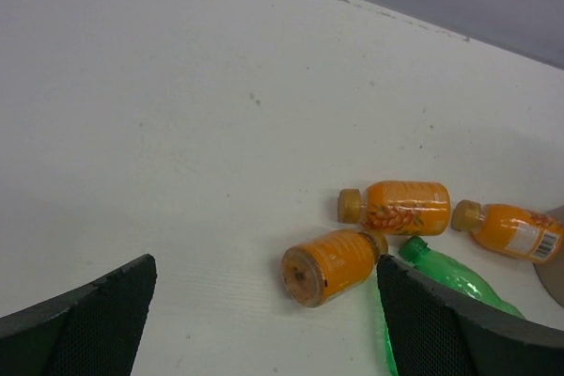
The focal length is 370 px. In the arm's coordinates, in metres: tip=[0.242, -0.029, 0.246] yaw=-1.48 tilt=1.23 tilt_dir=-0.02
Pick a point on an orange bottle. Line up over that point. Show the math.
Orange bottle: at (336, 261)
Spot straight below the gripper: (203, 326)
Gap right in the picture ≈ 0.112 m
Gap up in the picture ≈ 0.055 m
Picture right, in the arm's axes = (cos(yaw), sin(yaw)) = (cos(-1.48), sin(-1.48)) = (0.091, -0.996)
Picture up, in the arm's axes = (-sin(yaw), cos(yaw)) = (0.996, 0.091)
Move = gap right · picture right + gap up · picture up = 0.112 · (0.091, -0.996) + 0.055 · (0.996, 0.091) = (0.065, -0.107) m
Target = tip + move = (0.242, -0.029) + (0.065, -0.107) = (0.307, -0.136) m
Distance to move = √(0.065² + (-0.107)²) = 0.125 m
Already lined up (within 0.02 m)? 0.125 ≥ 0.02, so no
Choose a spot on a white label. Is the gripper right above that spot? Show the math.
White label: at (524, 241)
Spot straight below the gripper: (203, 326)
Gap right in the picture ≈ 0.371 m
Gap up in the picture ≈ 0.101 m
Picture right, in the arm's axes = (cos(yaw), sin(yaw)) = (cos(-1.48), sin(-1.48)) = (0.091, -0.996)
Picture up, in the arm's axes = (-sin(yaw), cos(yaw)) = (0.996, 0.091)
Move = gap right · picture right + gap up · picture up = 0.371 · (0.091, -0.996) + 0.101 · (0.996, 0.091) = (0.134, -0.360) m
Target = tip + move = (0.242, -0.029) + (0.134, -0.360) = (0.376, -0.389) m
Distance to move = √(0.134² + (-0.360)²) = 0.384 m
Lined up (within 0.02 m)? 0.384 ≥ 0.02, so no
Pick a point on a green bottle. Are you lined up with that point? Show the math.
Green bottle: at (438, 266)
Spot straight below the gripper: (203, 326)
Gap right in the picture ≈ 0.259 m
Gap up in the picture ≈ 0.069 m
Picture right, in the arm's axes = (cos(yaw), sin(yaw)) = (cos(-1.48), sin(-1.48)) = (0.091, -0.996)
Picture up, in the arm's axes = (-sin(yaw), cos(yaw)) = (0.996, 0.091)
Move = gap right · picture right + gap up · picture up = 0.259 · (0.091, -0.996) + 0.069 · (0.996, 0.091) = (0.092, -0.252) m
Target = tip + move = (0.242, -0.029) + (0.092, -0.252) = (0.334, -0.281) m
Distance to move = √(0.092² + (-0.252)²) = 0.268 m
Lined up (within 0.02 m)? 0.268 ≥ 0.02, so no
